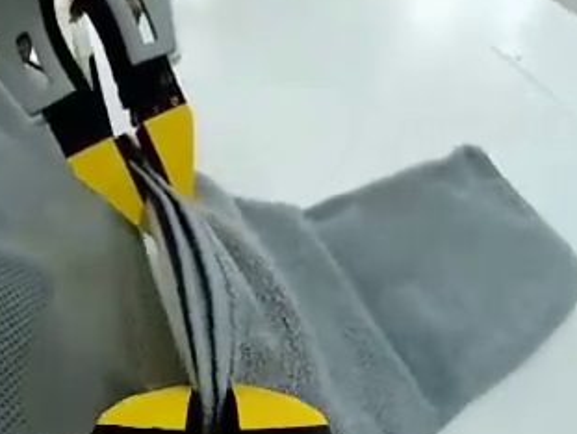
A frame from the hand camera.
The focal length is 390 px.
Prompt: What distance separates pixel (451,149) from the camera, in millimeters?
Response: Somewhere near 369 mm.

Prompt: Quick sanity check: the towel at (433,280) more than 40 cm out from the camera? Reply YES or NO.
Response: NO

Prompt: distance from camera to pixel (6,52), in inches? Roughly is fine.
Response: It's roughly 5 in from the lens.

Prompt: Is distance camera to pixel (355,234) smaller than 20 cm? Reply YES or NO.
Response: NO

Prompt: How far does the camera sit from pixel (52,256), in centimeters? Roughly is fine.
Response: Looks like 24 cm.

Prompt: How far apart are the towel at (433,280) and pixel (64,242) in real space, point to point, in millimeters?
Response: approx 269 mm

